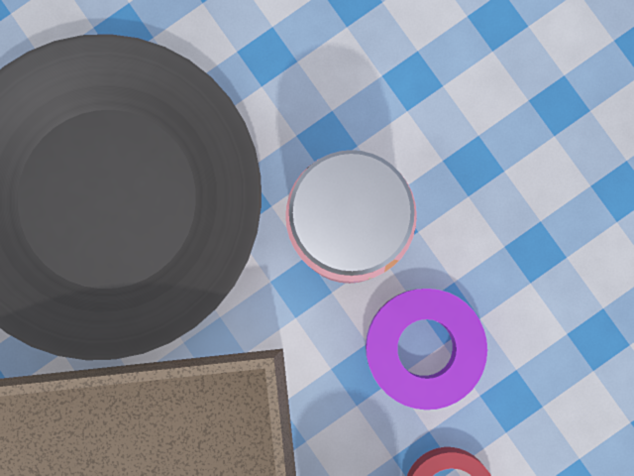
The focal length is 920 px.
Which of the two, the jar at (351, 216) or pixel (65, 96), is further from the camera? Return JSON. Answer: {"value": "pixel (65, 96)"}
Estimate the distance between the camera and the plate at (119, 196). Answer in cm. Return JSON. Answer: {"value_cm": 52.5}
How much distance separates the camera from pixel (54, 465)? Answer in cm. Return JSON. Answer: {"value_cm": 51.8}
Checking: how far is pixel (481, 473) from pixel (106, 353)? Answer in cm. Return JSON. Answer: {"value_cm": 21.3}
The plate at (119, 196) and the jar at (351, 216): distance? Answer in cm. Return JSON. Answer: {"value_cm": 17.1}
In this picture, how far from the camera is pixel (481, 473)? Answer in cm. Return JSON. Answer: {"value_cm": 49.6}
